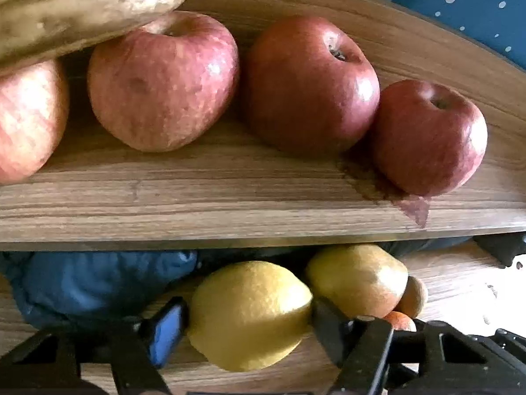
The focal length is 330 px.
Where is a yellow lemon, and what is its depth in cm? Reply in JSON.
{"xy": [249, 313], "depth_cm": 13.7}
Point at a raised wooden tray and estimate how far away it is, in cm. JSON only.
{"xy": [228, 201], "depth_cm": 14.2}
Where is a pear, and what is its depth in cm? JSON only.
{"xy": [357, 278], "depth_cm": 15.9}
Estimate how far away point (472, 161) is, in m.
0.130
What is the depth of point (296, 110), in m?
0.129
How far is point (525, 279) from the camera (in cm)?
24.5
